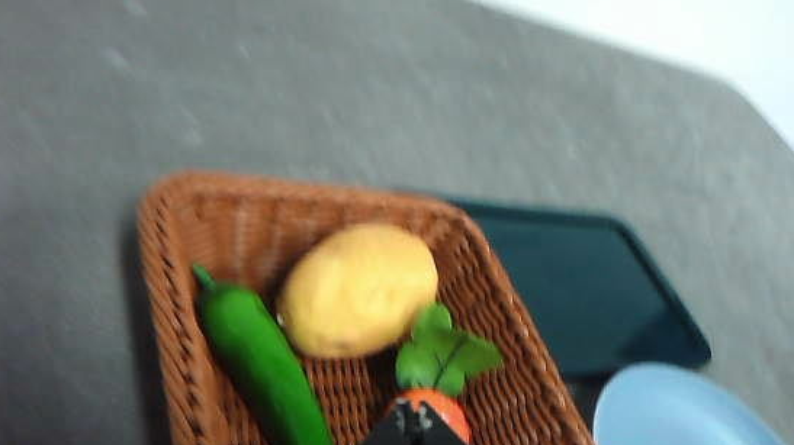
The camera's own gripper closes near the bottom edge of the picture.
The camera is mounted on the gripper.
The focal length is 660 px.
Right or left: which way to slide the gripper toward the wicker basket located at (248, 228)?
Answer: left
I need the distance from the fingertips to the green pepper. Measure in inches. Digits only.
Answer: 7.0
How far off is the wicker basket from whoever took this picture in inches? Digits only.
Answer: 13.5
